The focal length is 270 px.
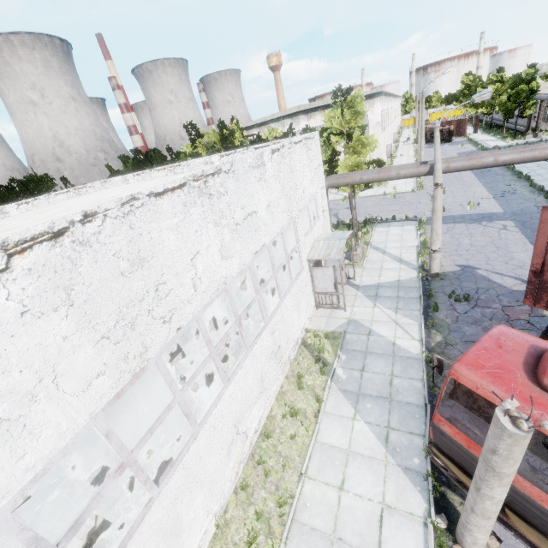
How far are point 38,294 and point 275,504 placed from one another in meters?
7.42

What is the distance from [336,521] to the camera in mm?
6566

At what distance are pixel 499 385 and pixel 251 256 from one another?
6.36 meters

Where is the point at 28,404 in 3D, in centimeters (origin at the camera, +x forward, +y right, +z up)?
(349, -312, -166)

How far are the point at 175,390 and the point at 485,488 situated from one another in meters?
5.60

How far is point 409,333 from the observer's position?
1135cm

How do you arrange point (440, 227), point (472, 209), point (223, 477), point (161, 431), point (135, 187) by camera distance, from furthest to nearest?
1. point (472, 209)
2. point (135, 187)
3. point (440, 227)
4. point (161, 431)
5. point (223, 477)

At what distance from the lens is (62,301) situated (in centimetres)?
382

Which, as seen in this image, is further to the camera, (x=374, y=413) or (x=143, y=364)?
(x=374, y=413)

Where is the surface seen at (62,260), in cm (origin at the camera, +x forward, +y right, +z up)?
(380, -294, 18)

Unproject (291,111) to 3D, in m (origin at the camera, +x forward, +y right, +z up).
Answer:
(34.28, 2.20, 20.30)

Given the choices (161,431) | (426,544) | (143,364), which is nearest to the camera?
(143,364)

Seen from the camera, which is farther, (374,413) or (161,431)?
(161,431)

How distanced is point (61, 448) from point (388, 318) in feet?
39.0

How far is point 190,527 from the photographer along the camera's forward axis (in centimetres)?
612

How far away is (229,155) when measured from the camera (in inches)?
656

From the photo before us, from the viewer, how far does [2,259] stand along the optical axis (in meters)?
3.24

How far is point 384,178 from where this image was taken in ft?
48.3

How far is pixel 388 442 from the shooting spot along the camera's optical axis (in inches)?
310

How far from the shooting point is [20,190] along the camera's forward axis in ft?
81.6

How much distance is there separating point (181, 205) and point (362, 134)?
702 inches

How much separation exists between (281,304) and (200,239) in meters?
4.91

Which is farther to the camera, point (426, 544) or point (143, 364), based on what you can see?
point (426, 544)
